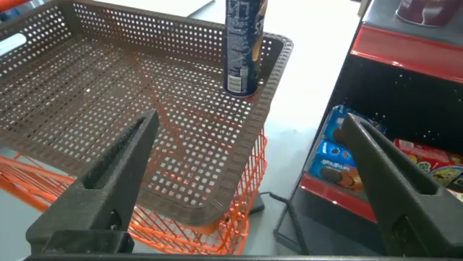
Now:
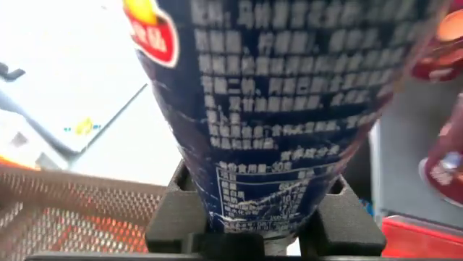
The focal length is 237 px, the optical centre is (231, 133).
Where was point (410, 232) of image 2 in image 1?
[377, 33]
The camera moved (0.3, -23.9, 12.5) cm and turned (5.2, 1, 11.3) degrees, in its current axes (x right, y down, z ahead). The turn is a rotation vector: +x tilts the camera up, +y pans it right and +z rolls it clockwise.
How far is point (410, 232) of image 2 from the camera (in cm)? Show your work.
Same point in image 1: (377, 33)
Lens distortion: small
Corrected for the turn = (377, 33) rotated by (-5.2, -1, -11.3) degrees = (347, 34)
Shift in y = 34 - 232 = -198 px
Pixels from centre = 34 - 133 = -99 px
Depth = (focal length * move down - pixels from centre * move ahead) / shift = (237 * (-23.9) - (-99) * 12.5) / (-198) = (-5664.3 - (-1237.5)) / (-198) = -4426.8 / (-198) = 22.4 cm
